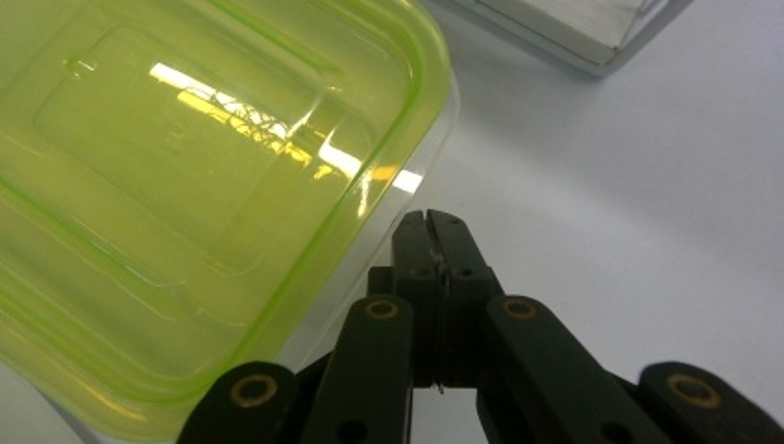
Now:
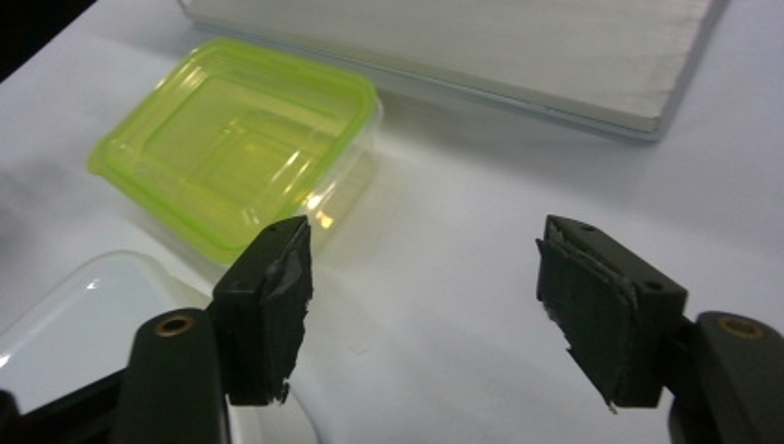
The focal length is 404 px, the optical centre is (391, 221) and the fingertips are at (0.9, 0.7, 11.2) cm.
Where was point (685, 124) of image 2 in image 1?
[637, 58]
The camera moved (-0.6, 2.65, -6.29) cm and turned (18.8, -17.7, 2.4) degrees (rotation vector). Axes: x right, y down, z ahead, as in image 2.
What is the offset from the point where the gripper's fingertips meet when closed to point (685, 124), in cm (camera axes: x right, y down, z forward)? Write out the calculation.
In image 1: (637, 58)
Lens distortion: small
Corrected for the turn = (637, 58) rotated by (-18.8, 17.7, -2.4) degrees = (812, 161)
Disparity in x = 812 - 685 = 127 px
Pixels from centre = 812 - 391 = 421 px
Depth = (focal length * move right - pixels from centre * move ahead) / disparity = (404 * (-0.6) - 421 * (-6.29)) / 127 = (-242.4 - (-2648.09)) / 127 = 2405.69 / 127 = 18.9 cm
Right of the camera ≈ 13.9 cm
Down from the camera ≈ -4.6 cm
From the fingertips = (right, down, depth) - fingertips = (13.9, -4.6, 18.9) - (0.9, 0.7, 11.2) = (13.0, -5.3, 7.7) cm
Would closing now pinch that exact spot? no
